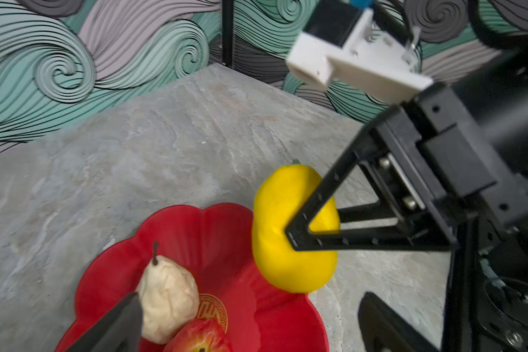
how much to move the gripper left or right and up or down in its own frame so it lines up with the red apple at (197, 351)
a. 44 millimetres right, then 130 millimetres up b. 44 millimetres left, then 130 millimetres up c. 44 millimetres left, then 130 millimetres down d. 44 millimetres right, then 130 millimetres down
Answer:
c. 44 millimetres left, then 130 millimetres down
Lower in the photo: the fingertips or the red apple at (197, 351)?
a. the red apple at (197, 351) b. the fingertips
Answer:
a. the red apple at (197, 351)
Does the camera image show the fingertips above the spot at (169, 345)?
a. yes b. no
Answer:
a. yes
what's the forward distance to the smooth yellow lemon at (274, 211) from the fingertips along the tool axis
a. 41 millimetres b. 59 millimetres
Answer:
b. 59 millimetres
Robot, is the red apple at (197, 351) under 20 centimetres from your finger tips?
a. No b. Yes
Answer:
b. Yes
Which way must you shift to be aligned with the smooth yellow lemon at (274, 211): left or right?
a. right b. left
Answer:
a. right
